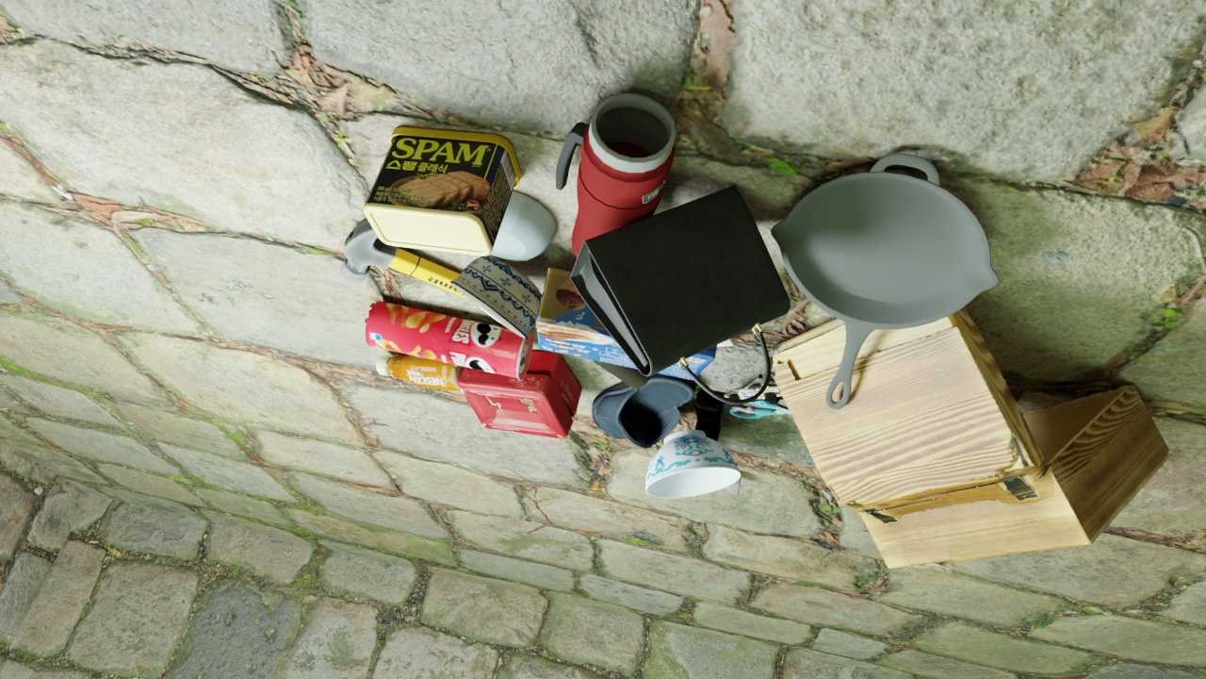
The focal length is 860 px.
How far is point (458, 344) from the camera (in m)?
1.204
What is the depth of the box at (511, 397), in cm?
132.7
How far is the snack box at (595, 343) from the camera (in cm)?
103.1
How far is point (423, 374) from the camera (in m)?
1.341
